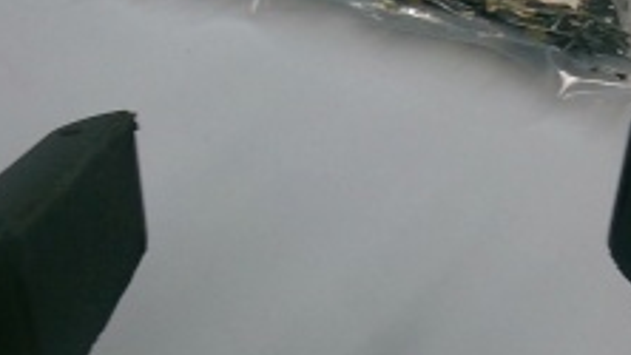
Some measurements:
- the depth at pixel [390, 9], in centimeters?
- It's roughly 23.6 cm from the lens.
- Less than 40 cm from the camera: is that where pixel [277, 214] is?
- yep
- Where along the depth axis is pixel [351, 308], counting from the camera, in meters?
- Pixel [351, 308] sits about 0.176 m away.
